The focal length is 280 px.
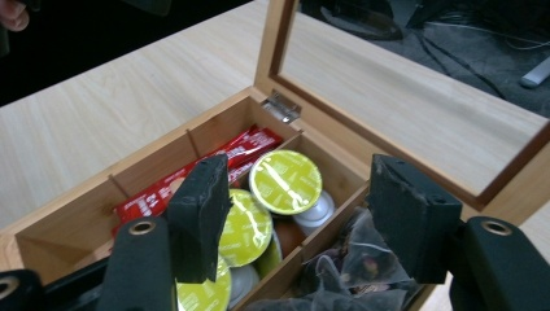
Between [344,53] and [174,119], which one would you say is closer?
[174,119]

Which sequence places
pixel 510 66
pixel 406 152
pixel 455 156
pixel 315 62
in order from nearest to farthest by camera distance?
pixel 406 152, pixel 455 156, pixel 315 62, pixel 510 66

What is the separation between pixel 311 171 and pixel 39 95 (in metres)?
0.434

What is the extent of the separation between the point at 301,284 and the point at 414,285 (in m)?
0.078

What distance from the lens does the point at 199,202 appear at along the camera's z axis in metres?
0.066

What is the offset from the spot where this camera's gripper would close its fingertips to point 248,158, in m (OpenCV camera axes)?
(-0.032, -0.003, 0.137)

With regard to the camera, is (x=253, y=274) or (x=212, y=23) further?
(x=212, y=23)

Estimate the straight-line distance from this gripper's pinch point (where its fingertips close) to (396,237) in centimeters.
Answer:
4.6

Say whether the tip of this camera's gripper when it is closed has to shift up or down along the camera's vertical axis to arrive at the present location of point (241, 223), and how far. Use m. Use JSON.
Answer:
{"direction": "down", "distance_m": 0.040}

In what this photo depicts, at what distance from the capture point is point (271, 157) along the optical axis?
0.217 m

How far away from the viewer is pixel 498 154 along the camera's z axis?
30.4 centimetres

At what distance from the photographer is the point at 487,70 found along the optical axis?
4.593ft

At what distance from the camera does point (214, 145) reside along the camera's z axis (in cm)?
27.4

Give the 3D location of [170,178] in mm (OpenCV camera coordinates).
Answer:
(-90, 20, 243)

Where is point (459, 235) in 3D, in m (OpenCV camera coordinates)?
(0.043, 0.018, 0.064)

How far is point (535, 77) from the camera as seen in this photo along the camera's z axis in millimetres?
1302

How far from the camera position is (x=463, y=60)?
57.67 inches

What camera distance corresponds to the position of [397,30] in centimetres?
166.8

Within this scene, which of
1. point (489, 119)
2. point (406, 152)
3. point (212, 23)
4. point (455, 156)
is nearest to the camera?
point (406, 152)

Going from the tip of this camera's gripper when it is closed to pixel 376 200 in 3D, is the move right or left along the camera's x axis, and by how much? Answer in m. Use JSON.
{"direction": "right", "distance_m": 0.023}

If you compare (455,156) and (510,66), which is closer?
(455,156)

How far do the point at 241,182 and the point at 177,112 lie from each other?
20.4 centimetres

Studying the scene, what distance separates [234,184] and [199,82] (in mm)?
251

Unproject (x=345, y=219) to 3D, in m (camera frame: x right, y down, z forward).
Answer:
(0.051, 0.046, 0.203)

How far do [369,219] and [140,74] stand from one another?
400 mm

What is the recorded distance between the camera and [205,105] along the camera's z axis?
377mm

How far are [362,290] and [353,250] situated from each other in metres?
0.025
